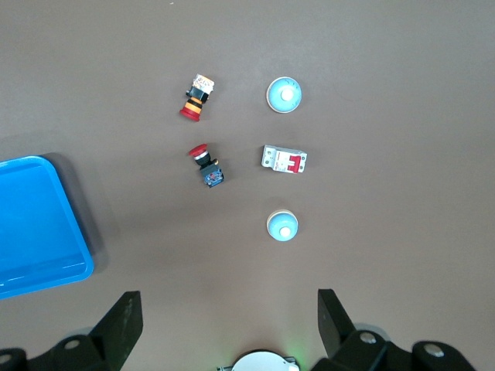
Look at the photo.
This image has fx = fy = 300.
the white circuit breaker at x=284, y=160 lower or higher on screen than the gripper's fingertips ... higher
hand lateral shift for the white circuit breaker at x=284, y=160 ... right 3.0 inches
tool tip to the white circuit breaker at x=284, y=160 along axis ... 14.7 inches
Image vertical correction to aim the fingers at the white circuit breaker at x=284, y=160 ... up
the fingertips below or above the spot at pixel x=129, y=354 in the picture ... above
